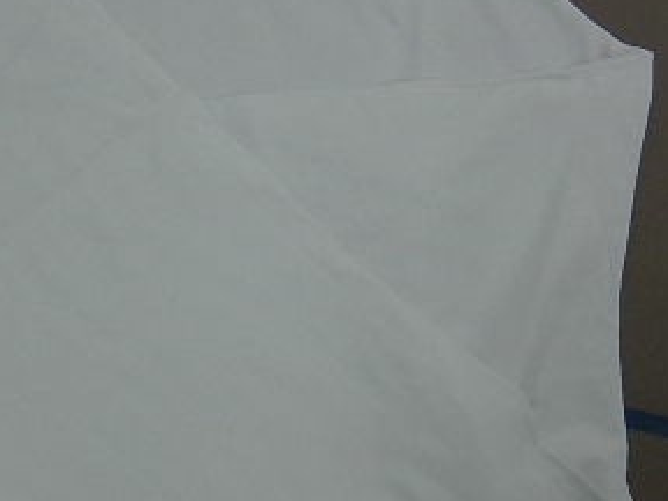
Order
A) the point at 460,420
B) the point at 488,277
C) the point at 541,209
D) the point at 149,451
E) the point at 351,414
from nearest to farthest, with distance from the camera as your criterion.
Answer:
the point at 149,451
the point at 351,414
the point at 460,420
the point at 488,277
the point at 541,209

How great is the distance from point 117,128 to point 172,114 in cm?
2.6

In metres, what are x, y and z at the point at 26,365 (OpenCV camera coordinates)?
(-0.102, 0.038, 0.352)

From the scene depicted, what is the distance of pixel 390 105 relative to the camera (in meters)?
0.490

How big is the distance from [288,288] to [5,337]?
0.117 m

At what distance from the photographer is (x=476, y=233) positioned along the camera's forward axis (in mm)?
495

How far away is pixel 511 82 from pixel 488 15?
0.123ft

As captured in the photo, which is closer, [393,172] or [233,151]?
[233,151]

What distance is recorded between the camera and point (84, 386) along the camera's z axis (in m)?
0.362

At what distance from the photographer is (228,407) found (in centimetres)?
39.1

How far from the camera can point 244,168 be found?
43.0 cm

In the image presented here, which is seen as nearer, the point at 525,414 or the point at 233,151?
the point at 233,151

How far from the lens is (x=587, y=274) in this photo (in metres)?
0.530

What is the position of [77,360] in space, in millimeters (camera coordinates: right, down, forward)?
(-88, 38, 363)

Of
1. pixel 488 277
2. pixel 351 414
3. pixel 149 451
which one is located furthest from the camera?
pixel 488 277

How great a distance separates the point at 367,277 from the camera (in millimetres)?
449

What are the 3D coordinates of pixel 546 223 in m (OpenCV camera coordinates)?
(0.100, -0.013, 0.524)

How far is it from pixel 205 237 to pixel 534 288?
0.566 feet

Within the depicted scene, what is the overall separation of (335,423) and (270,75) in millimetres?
148

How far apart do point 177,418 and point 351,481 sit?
0.076m

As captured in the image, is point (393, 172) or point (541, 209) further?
point (541, 209)

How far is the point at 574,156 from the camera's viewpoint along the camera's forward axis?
0.553 meters

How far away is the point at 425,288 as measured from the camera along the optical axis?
466 millimetres
